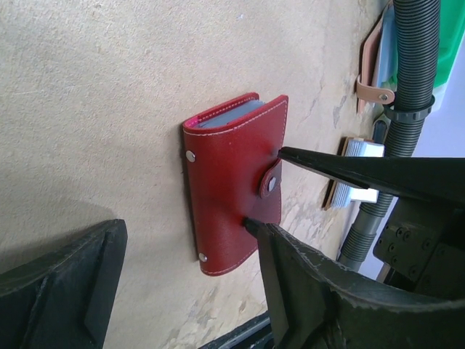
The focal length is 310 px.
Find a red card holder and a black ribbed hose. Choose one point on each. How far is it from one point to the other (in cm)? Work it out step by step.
Red card holder: at (233, 165), depth: about 17.0 cm
Black ribbed hose: at (411, 92), depth: about 45.0 cm
Difference across the image: about 30.5 cm
Depth difference = 45.0 - 17.0 = 28.0 cm
Distance = sqrt(difference across the image^2 + depth difference^2) = sqrt(30.5^2 + 28.0^2) = 41.4 cm
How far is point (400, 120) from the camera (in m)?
0.48
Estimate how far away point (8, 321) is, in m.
0.06
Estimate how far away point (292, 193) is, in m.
0.33
